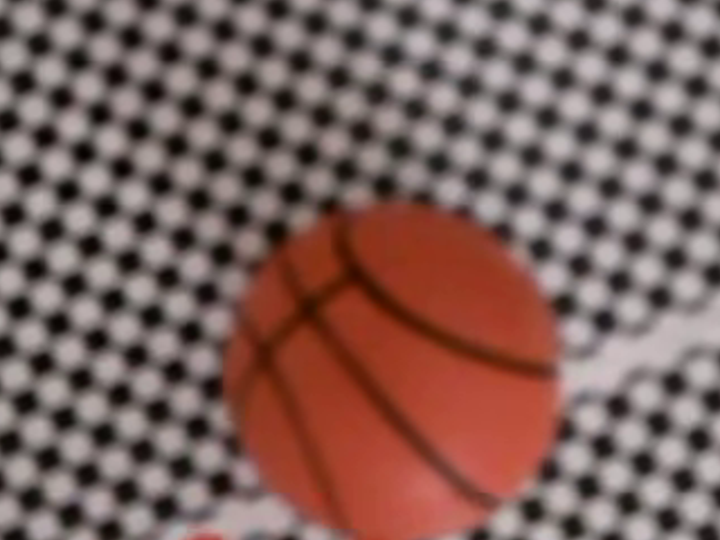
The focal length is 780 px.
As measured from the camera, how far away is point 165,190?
7.61 inches

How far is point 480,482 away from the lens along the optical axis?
13.7 centimetres

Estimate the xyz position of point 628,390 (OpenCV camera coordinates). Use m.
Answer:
(0.066, 0.029, 0.200)

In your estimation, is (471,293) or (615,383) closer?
(471,293)

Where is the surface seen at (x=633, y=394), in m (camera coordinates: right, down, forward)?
(0.067, 0.030, 0.200)

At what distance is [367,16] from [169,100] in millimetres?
53

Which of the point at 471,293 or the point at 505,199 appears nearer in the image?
the point at 471,293

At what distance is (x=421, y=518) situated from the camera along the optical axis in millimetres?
137

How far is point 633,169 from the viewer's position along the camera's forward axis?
194 mm

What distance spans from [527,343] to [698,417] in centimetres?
8.3

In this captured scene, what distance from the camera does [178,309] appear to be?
192mm

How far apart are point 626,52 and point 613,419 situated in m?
0.091

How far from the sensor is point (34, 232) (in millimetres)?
189

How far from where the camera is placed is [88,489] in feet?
0.633

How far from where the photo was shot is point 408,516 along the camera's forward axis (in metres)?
0.137

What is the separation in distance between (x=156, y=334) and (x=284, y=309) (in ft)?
0.199

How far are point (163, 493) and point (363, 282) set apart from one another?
0.089 meters

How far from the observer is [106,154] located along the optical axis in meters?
0.188

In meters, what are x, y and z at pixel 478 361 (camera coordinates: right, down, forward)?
(0.020, 0.015, 0.137)

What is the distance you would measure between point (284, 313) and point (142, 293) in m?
0.062

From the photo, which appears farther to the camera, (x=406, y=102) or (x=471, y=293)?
(x=406, y=102)
